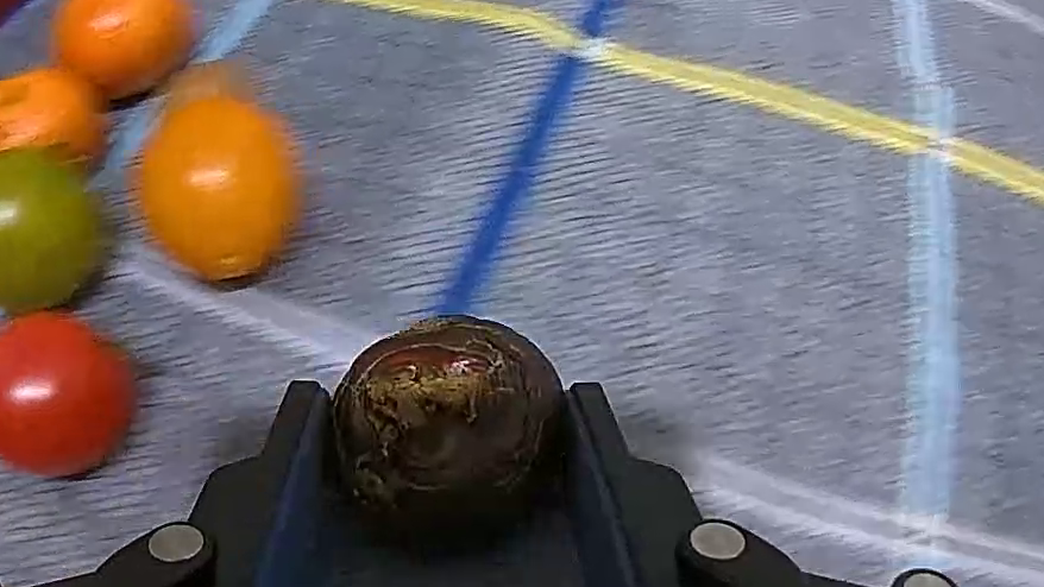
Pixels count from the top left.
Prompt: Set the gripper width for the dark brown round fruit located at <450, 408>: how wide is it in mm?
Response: 34 millimeters

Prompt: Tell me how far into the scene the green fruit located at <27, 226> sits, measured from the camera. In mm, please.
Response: 129 millimeters

